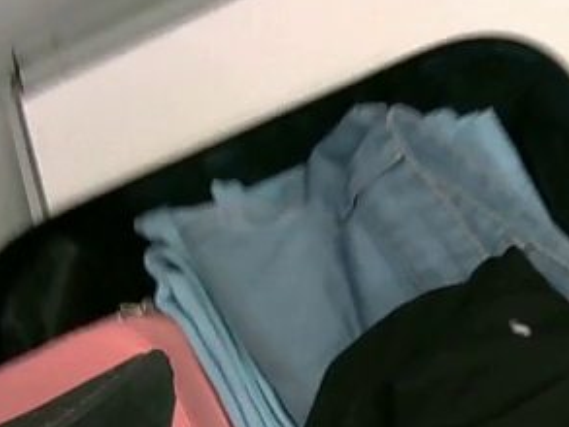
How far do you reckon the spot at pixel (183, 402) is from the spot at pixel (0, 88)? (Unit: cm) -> 47.0
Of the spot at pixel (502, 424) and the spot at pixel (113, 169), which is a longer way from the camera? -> spot at pixel (113, 169)
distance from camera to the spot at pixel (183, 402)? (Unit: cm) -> 33.4
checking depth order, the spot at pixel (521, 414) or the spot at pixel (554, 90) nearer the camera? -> spot at pixel (521, 414)
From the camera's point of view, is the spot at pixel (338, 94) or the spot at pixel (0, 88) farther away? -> spot at pixel (0, 88)
